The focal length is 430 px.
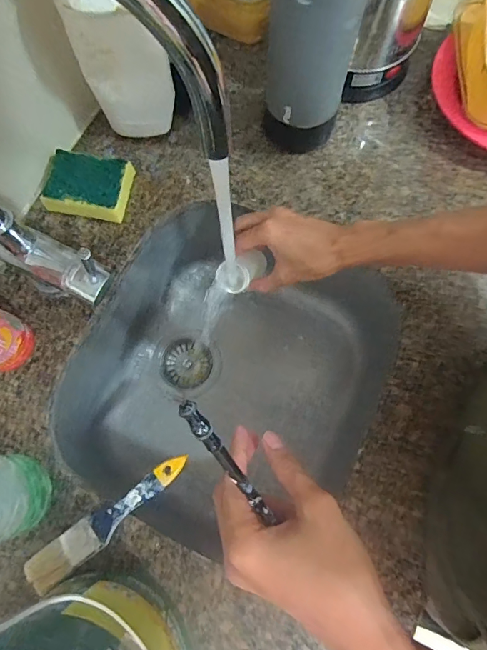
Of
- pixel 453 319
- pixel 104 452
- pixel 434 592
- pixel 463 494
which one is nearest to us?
pixel 463 494

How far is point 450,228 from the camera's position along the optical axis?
0.390 meters

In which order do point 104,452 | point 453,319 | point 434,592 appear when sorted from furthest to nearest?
point 104,452, point 453,319, point 434,592

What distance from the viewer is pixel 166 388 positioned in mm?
706

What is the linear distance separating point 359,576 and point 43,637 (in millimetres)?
195

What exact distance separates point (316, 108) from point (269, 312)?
329 millimetres

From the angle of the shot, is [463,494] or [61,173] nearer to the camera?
[463,494]

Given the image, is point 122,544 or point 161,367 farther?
point 161,367

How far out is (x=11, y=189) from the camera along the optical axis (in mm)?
522

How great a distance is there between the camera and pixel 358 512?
441 mm

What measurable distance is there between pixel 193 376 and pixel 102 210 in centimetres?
31.3

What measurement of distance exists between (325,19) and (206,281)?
0.429 m

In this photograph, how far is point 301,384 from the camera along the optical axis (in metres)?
0.685

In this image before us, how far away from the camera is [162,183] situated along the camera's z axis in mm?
551

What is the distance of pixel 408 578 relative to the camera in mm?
423

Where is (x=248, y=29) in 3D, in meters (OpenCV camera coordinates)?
(0.007, -0.414, 0.597)

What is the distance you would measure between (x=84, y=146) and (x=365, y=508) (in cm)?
56.0

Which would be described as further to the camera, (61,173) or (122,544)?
(61,173)

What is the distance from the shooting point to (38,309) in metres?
0.504

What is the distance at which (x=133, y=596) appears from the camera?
0.369 metres

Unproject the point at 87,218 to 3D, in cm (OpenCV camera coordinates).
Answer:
(-19.7, -13.4, 53.8)

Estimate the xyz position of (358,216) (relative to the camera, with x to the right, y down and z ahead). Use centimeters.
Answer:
(14.5, -13.7, 53.3)

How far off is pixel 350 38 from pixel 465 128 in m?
0.214
